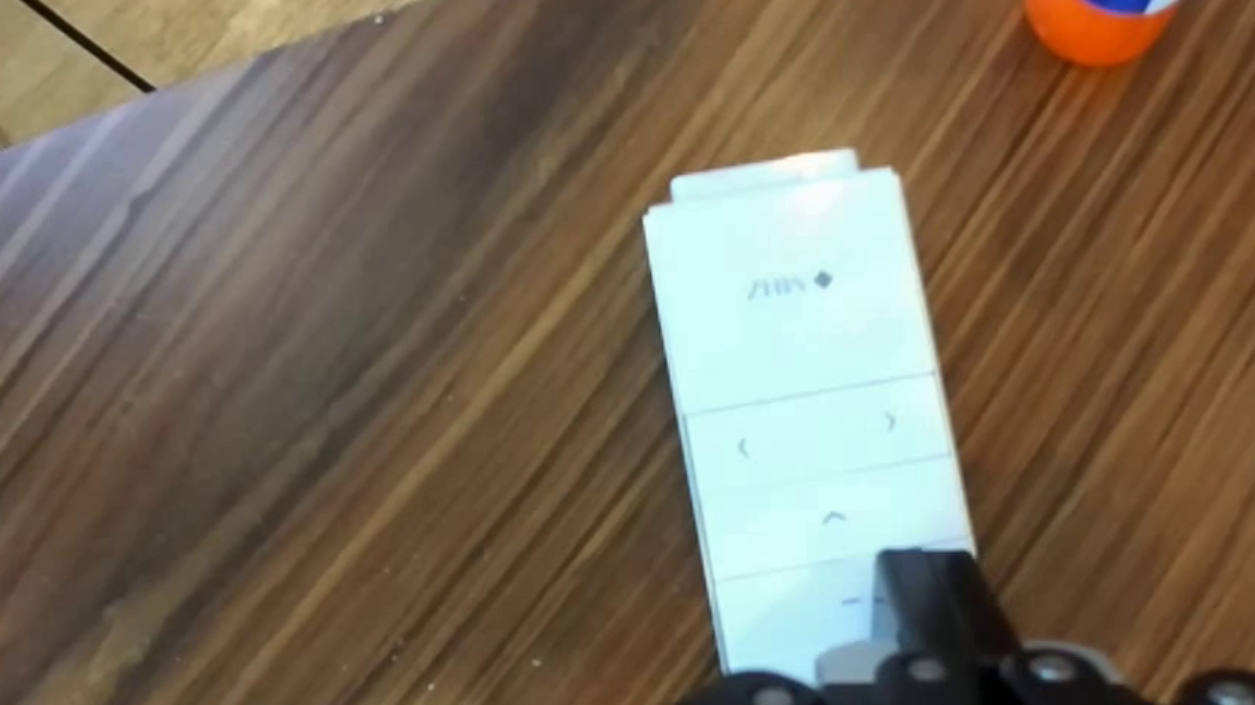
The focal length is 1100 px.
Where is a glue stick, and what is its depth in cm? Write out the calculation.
Position in the image: (1098, 3)
Opposite edges: (1027, 14), (1172, 14)
Size in the image = 1172 − 1027 = 145 px
True size ≈ 2.5 cm
Depth = focal length × true size / size in the image = 1100 × 2.5 / 145 = 19.0 cm
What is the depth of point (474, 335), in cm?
19.6
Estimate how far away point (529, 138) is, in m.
0.201
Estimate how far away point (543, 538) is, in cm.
19.0
